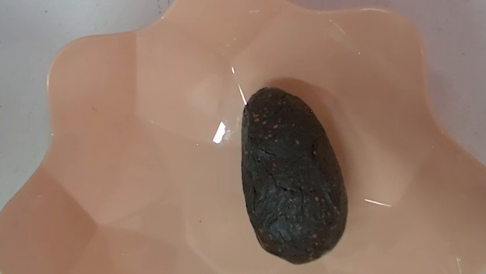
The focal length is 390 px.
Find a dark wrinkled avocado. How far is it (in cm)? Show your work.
Position in the image: (294, 192)
Opposite edges: (242, 182), (340, 166)
Size in pixels = sqrt((340 - 242)**2 + (182 - 166)**2) = 99 px
True size ~ 5.2 cm
Depth = focal length * true size / size in pixels = 390 * 5.2 / 99 = 20.5 cm
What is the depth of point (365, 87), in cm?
21.8
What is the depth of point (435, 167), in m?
0.20
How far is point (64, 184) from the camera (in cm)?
22.8
